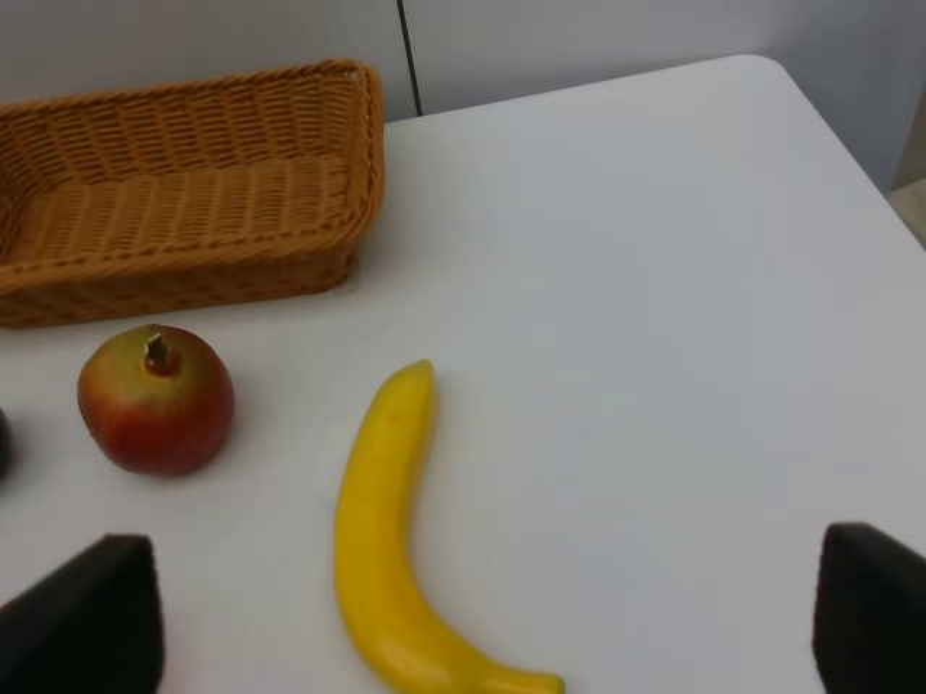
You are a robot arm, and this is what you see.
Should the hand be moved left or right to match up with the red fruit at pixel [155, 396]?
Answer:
left
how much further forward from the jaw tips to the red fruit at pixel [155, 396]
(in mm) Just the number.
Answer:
274
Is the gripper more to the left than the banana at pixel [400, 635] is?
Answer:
No
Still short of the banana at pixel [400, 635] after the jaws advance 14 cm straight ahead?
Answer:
Yes
